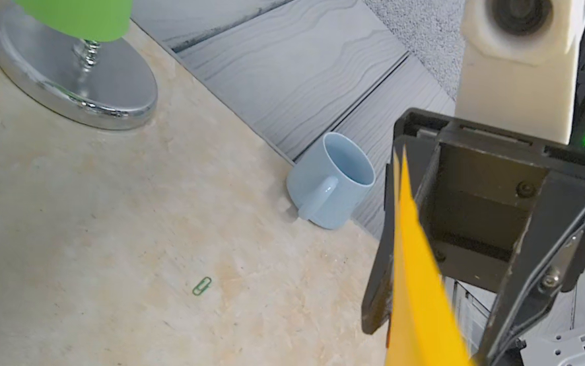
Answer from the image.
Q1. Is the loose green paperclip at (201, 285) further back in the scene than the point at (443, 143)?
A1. Yes.

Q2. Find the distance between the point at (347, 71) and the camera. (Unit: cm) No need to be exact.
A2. Around 70 centimetres.

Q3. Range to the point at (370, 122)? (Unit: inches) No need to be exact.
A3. Around 28 inches.

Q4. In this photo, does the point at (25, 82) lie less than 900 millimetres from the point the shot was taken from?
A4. Yes.

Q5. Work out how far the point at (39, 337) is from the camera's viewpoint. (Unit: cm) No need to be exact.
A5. Looks like 35 centimetres.

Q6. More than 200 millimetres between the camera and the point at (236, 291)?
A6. Yes.

